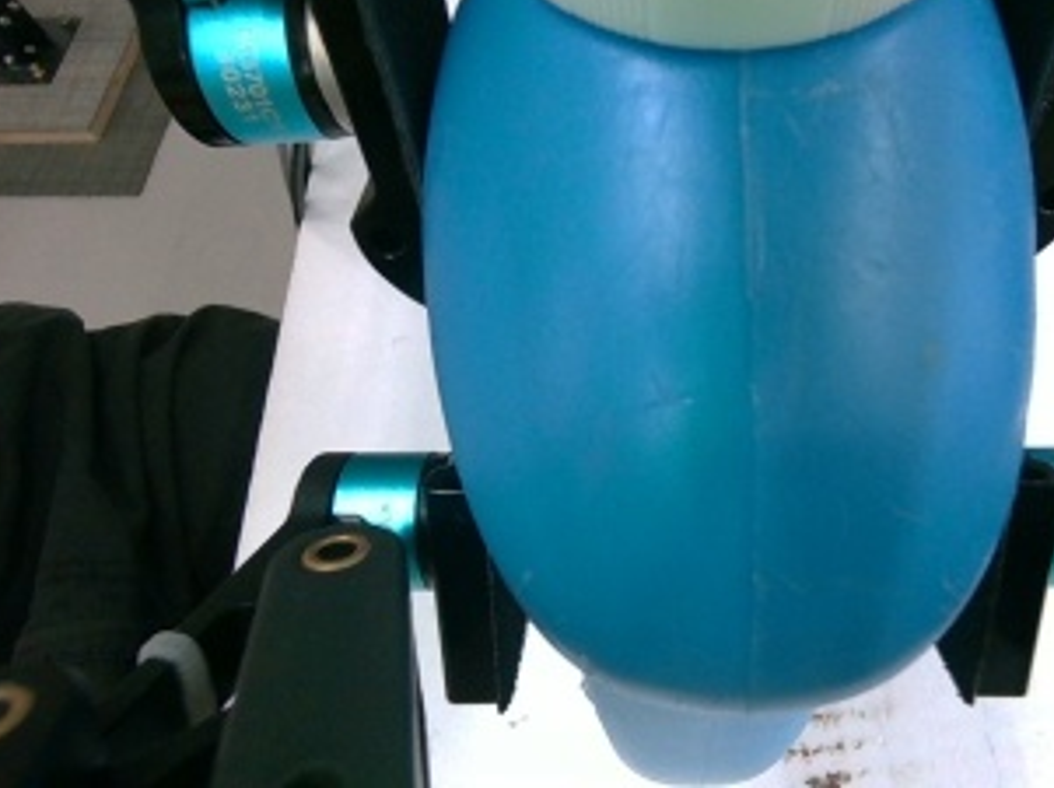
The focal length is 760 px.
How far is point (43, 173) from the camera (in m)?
1.40
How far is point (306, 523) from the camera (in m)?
0.07
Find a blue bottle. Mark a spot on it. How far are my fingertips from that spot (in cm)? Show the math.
Where the fingertips would meet: pixel (689, 411), depth ≈ 11.2 cm
Blue bottle: pixel (730, 222), depth ≈ 4.8 cm
Forward = object depth − fingertip depth = 4.8 − 11.2 = -6.4 cm
Right of the fingertips ≈ -0.2 cm
Down from the fingertips ≈ -1.6 cm
Straight-line distance = √(forward² + right² + down²) = √((-6.4)² + (-0.2)² + (-1.6)²) = 6.6 cm
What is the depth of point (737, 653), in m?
0.06
